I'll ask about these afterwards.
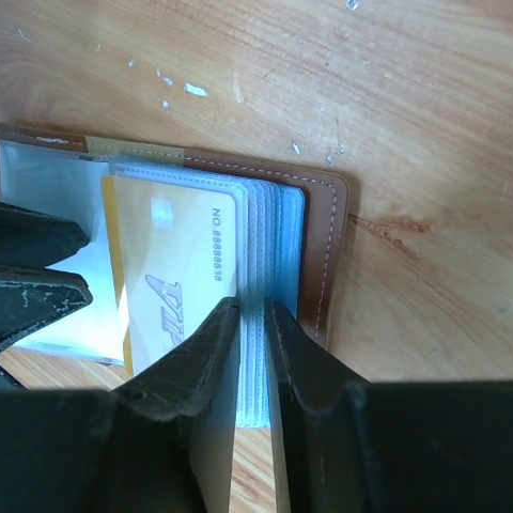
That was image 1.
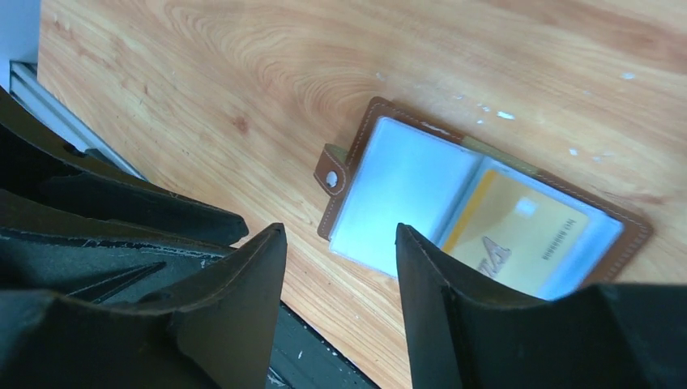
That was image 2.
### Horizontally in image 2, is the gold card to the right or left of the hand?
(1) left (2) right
(2)

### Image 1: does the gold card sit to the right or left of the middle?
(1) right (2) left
(2)

